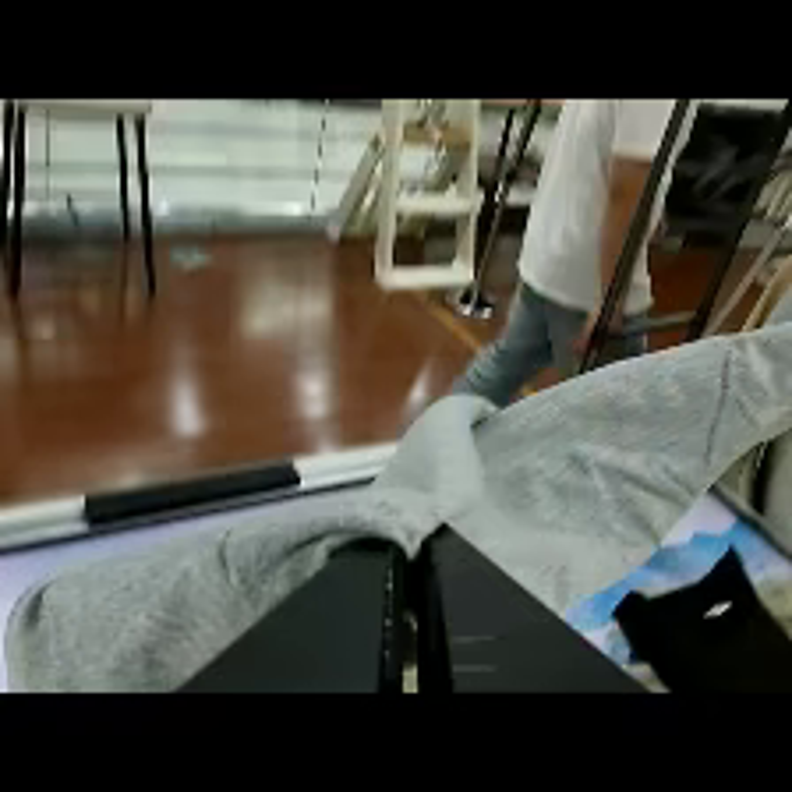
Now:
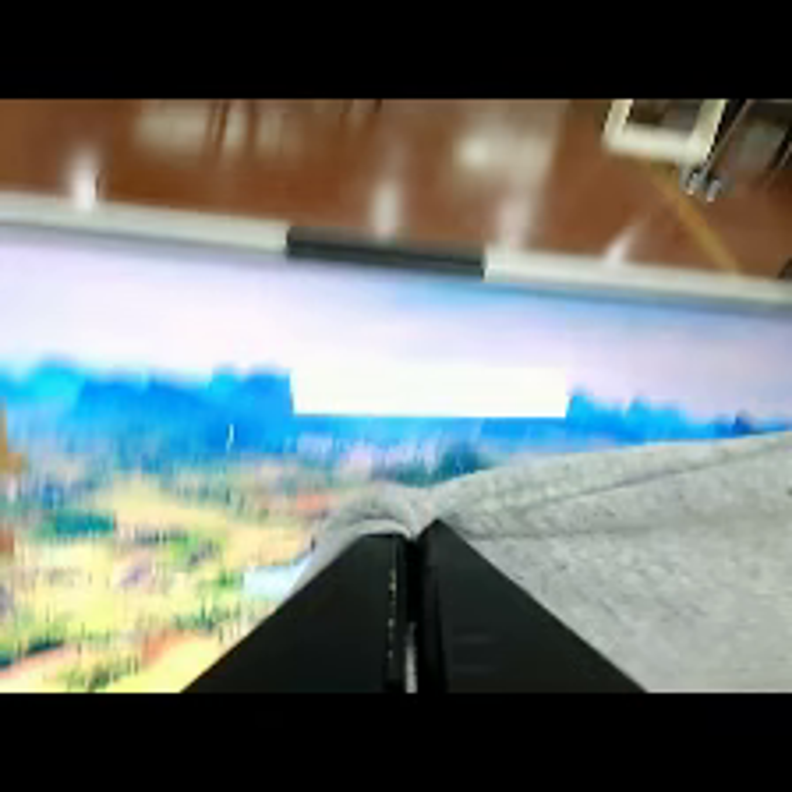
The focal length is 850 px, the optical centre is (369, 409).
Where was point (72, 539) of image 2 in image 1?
out of view
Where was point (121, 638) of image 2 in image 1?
out of view
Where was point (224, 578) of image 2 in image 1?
out of view
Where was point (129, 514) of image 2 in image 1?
out of view
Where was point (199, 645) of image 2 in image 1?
out of view
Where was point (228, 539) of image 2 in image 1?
out of view
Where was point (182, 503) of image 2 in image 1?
out of view
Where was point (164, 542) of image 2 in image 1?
out of view
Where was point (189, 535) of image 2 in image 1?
out of view
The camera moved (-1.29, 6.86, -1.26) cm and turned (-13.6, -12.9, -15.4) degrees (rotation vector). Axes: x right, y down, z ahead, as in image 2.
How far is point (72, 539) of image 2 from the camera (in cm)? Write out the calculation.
Match in image 1: out of view, so can't triangulate
Estimated depth ≈ 75.9 cm
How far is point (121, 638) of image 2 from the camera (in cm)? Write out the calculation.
Match in image 1: out of view, so can't triangulate
Estimated depth ≈ 70.2 cm
